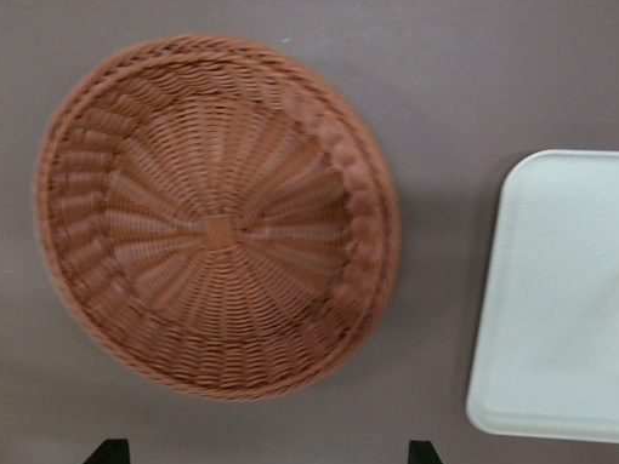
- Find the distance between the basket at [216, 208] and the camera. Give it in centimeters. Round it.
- 40 cm
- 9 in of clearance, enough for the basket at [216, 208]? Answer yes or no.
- no
